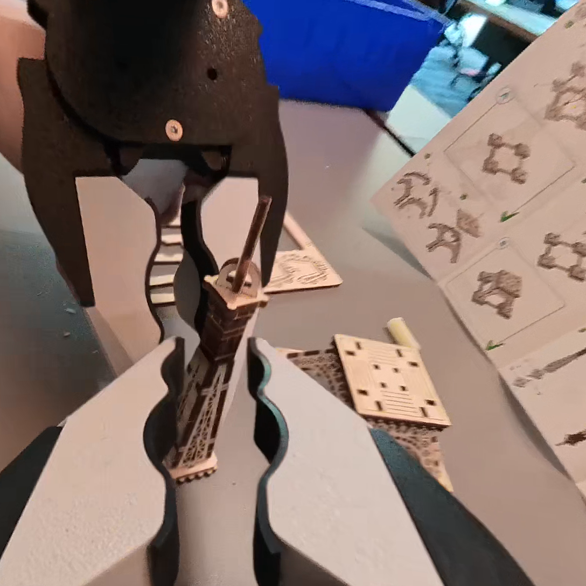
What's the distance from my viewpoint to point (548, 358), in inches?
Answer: Approximately 11.7 inches
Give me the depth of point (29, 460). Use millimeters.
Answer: Approximately 72 millimeters
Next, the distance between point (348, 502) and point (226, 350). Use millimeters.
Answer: Approximately 71 millimeters
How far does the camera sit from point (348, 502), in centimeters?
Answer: Approximately 7.3 centimeters
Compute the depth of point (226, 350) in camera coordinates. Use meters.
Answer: Approximately 0.134 meters
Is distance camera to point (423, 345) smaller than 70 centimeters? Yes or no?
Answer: Yes
